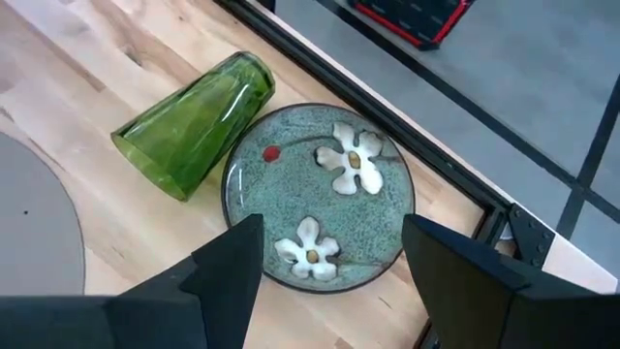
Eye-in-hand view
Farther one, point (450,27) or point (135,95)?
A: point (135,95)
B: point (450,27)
B
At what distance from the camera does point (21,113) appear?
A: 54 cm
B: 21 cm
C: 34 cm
C
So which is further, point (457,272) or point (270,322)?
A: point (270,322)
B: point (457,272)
A
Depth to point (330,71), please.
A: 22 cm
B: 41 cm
B
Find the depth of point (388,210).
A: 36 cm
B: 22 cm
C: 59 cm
A
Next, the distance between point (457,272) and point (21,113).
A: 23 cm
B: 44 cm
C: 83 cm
B
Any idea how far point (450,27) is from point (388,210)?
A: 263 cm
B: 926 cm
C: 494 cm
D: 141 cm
D
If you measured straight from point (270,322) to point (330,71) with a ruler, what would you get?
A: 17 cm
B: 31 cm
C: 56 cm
B
